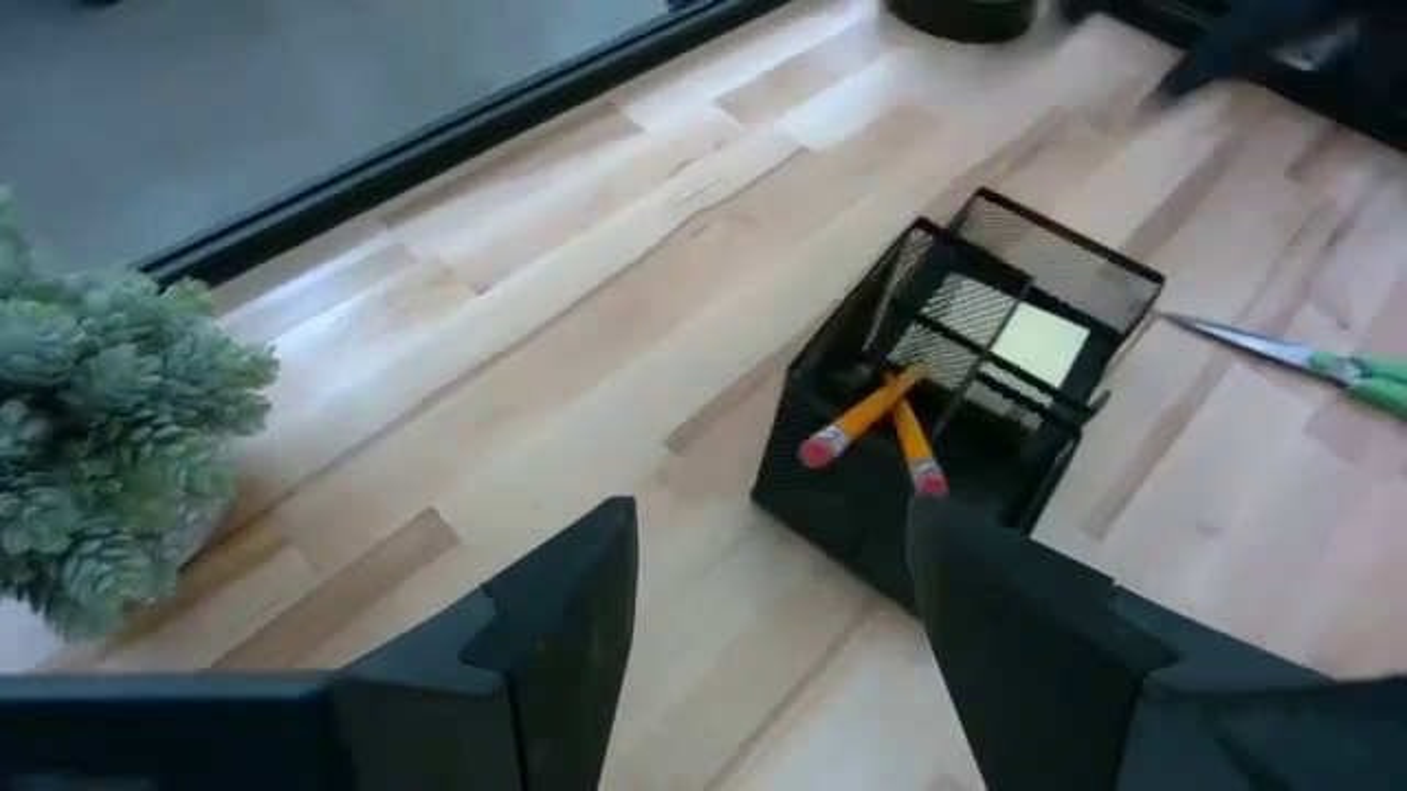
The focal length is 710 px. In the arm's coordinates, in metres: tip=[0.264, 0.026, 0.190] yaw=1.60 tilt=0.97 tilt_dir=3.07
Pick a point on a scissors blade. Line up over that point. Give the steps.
Scissors blade: at (1287, 352)
Going straight down, the gripper lands at: (667, 745)
Offset right in the picture ≈ 0.334 m
Offset up in the picture ≈ 0.197 m
Picture right, in the arm's axes = (cos(yaw), sin(yaw)) = (cos(1.60), sin(1.60)) = (-0.029, 1.000)
Picture up, in the arm's axes = (-sin(yaw), cos(yaw)) = (-1.000, -0.029)
Move = offset right × picture right + offset up × picture up = 0.334 × (-0.029, 1.000) + 0.197 × (-1.000, -0.029) = (-0.207, 0.328) m
Target = tip + move = (0.264, 0.026) + (-0.207, 0.328) = (0.057, 0.354) m
Length of the move = √((-0.207)² + 0.328²) = 0.388 m
Lined up before the move (within 0.02 m)? 0.388 ≥ 0.02, so no
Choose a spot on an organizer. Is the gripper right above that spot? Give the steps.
Organizer: at (983, 398)
Going straight down, the gripper lands at: (667, 745)
Offset right in the picture ≈ 0.144 m
Offset up in the picture ≈ 0.150 m
Picture right, in the arm's axes = (cos(yaw), sin(yaw)) = (cos(1.60), sin(1.60)) = (-0.029, 1.000)
Picture up, in the arm's axes = (-sin(yaw), cos(yaw)) = (-1.000, -0.029)
Move = offset right × picture right + offset up × picture up = 0.144 × (-0.029, 1.000) + 0.150 × (-1.000, -0.029) = (-0.154, 0.140) m
Target = tip + move = (0.264, 0.026) + (-0.154, 0.140) = (0.110, 0.166) m
Length of the move = √((-0.154)² + 0.140²) = 0.208 m
Lined up (within 0.02 m)? 0.208 ≥ 0.02, so no
